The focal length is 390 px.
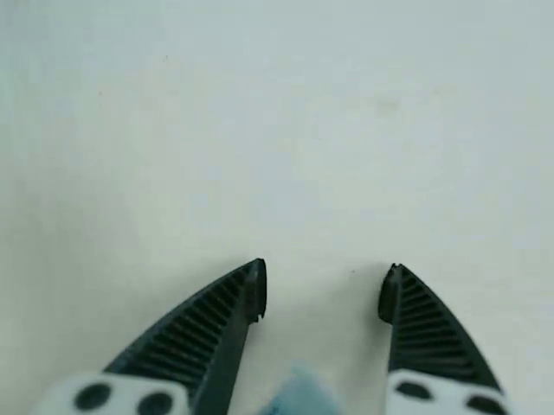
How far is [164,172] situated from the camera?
17.3cm

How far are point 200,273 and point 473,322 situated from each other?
0.106 meters

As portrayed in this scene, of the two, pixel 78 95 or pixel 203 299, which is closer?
pixel 203 299

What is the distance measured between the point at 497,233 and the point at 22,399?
194 millimetres

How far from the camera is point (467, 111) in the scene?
17.3cm

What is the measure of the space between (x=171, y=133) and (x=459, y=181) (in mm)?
127

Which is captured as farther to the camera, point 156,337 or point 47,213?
point 47,213

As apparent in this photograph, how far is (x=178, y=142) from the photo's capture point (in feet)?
0.581

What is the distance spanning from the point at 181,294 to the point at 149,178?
54 millimetres

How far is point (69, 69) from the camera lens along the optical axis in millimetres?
193

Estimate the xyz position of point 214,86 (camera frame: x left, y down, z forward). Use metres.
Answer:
(0.034, -0.058, 0.185)

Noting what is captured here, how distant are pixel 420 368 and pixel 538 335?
0.291 ft

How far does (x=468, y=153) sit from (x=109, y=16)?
188 mm

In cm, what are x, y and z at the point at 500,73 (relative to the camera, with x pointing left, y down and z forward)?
(-9.8, -6.1, 17.9)

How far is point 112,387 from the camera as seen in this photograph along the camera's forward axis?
0.080 metres

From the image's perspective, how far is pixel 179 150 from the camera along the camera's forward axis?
0.176m

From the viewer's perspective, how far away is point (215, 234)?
16.2cm

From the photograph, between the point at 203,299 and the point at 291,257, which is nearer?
the point at 203,299

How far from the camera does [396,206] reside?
0.162 m

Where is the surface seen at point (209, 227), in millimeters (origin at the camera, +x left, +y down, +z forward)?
(32, 8, 163)

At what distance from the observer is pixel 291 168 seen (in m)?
0.170
